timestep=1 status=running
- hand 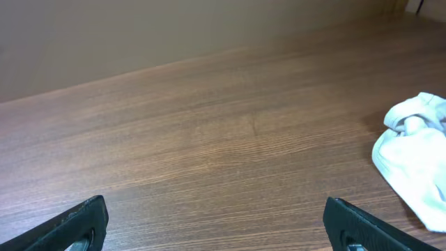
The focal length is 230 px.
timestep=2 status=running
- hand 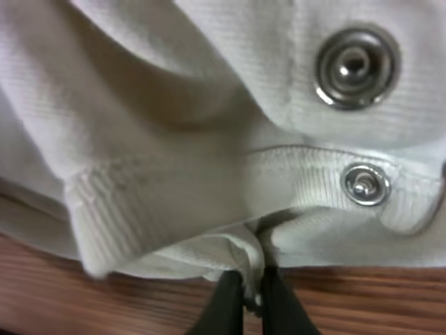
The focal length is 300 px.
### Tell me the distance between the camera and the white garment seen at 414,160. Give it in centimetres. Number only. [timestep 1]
24.2

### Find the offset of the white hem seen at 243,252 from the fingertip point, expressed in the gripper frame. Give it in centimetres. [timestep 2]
0.5 left, 0.8 up, 0.2 forward

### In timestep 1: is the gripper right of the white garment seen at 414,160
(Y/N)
N.

